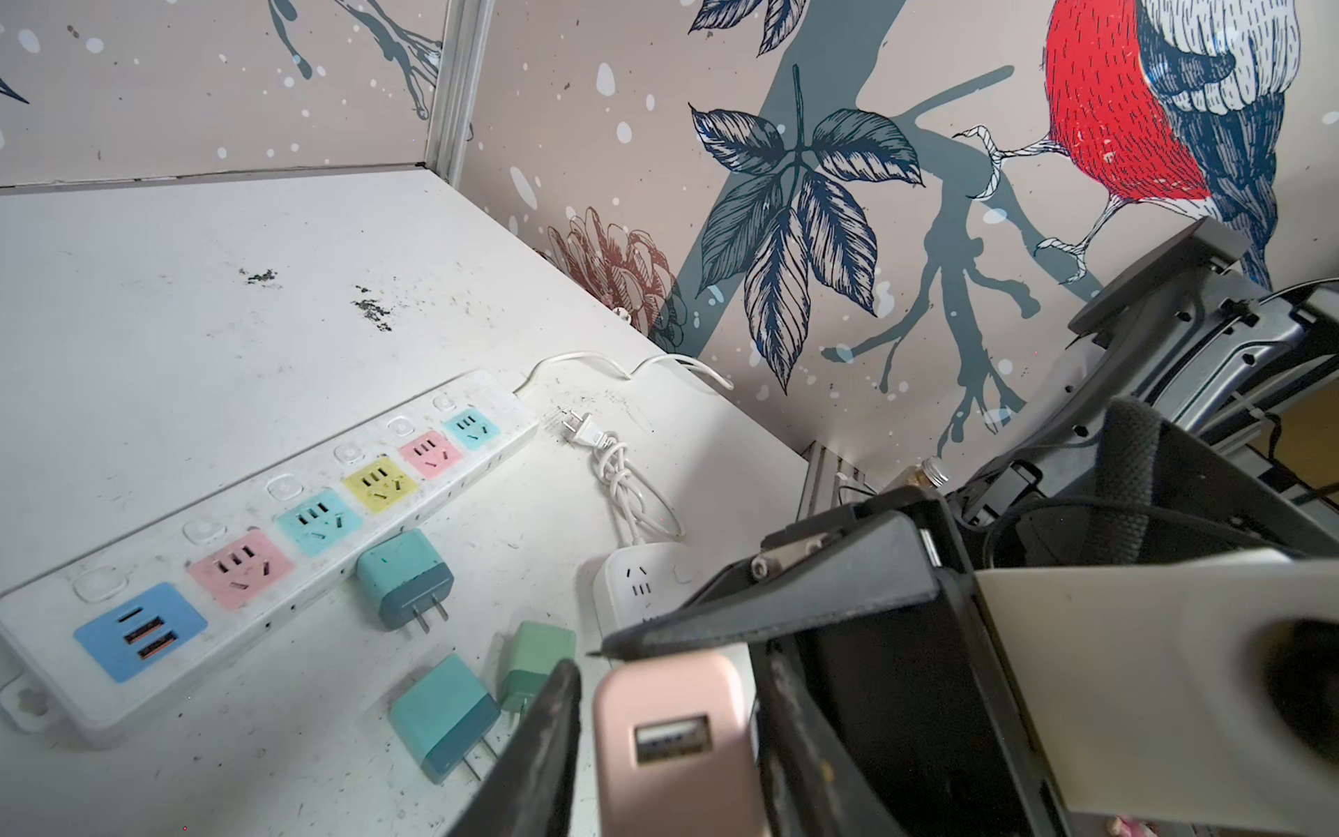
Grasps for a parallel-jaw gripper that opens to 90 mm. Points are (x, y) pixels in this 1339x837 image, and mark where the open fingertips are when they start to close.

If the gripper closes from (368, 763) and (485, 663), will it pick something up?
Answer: Yes

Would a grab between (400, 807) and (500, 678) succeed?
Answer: No

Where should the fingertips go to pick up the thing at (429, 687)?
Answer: [[407, 673], [479, 773]]

